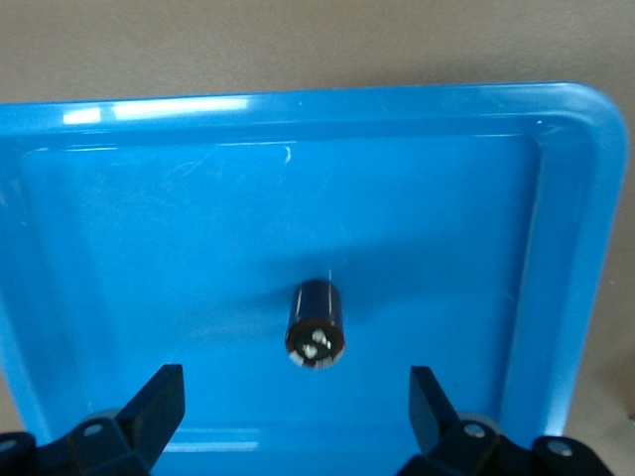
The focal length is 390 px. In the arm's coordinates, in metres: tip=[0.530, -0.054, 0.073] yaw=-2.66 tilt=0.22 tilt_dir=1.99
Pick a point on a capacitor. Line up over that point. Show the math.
Capacitor: at (317, 337)
Going straight down, the gripper lands at: (300, 348)
Error right in the picture ≈ 0.009 m
Error up in the picture ≈ 0.006 m
Picture right, in the arm's axes = (cos(yaw), sin(yaw)) = (cos(-2.66), sin(-2.66)) = (-0.886, -0.463)
Picture up, in the arm's axes = (-sin(yaw), cos(yaw)) = (0.463, -0.886)
Move = error right * picture right + error up * picture up = 0.009 * (-0.886, -0.463) + 0.006 * (0.463, -0.886) = (-0.005, -0.009) m
Target = tip + move = (0.530, -0.054) + (-0.005, -0.009) = (0.525, -0.063) m
Length of the move = sqrt((-0.005)^2 + (-0.009)^2) = 0.010 m
Already lined up (within 0.02 m)? 0.010 < 0.02, so yes
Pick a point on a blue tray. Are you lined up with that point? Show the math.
Blue tray: at (150, 197)
Going straight down, the gripper lands at: (300, 348)
Error right in the picture ≈ -0.085 m
Error up in the picture ≈ 0.069 m
Picture right, in the arm's axes = (cos(yaw), sin(yaw)) = (cos(-2.66), sin(-2.66)) = (-0.886, -0.463)
Picture up, in the arm's axes = (-sin(yaw), cos(yaw)) = (0.463, -0.886)
Move = error right * picture right + error up * picture up = -0.085 * (-0.886, -0.463) + 0.069 * (0.463, -0.886) = (0.107, -0.022) m
Target = tip + move = (0.530, -0.054) + (0.107, -0.022) = (0.637, -0.076) m
Length of the move = sqrt(0.107^2 + (-0.022)^2) = 0.109 m
Lined up (within 0.02 m)? 0.109 >= 0.02, so no
